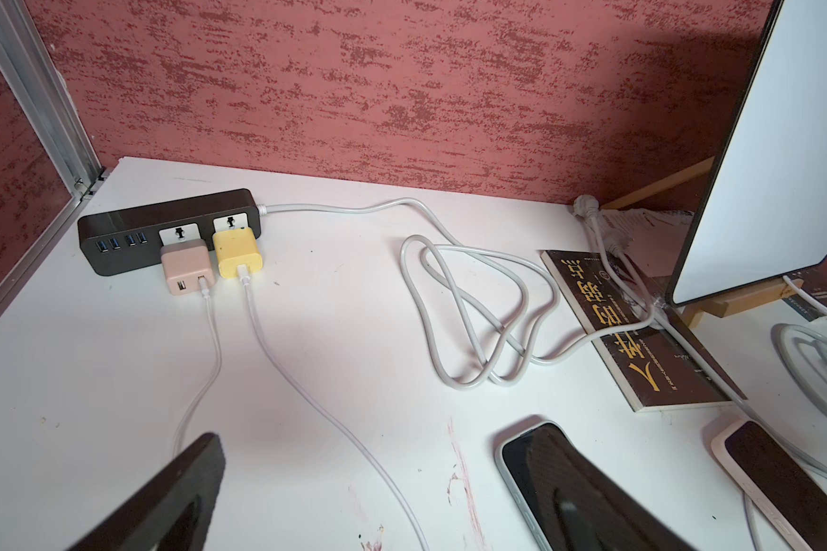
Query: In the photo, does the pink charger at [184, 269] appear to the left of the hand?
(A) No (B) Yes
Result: B
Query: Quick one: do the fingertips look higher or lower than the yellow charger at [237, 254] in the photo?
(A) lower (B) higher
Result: A
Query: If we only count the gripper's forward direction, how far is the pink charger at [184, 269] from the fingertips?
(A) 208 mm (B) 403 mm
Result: A
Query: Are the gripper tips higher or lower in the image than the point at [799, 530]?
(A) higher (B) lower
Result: A
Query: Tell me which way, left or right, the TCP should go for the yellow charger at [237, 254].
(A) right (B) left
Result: B
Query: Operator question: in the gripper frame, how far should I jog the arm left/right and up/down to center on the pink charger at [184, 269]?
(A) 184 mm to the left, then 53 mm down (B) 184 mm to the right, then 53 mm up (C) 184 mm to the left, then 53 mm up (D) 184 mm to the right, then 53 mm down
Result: A
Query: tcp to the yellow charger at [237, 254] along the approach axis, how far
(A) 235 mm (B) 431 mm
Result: A
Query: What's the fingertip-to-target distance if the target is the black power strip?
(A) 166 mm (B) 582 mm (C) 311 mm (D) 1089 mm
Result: C
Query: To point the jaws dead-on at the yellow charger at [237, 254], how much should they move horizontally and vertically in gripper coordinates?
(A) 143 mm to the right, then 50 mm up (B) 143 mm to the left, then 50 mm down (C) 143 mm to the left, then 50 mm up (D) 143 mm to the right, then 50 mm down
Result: B
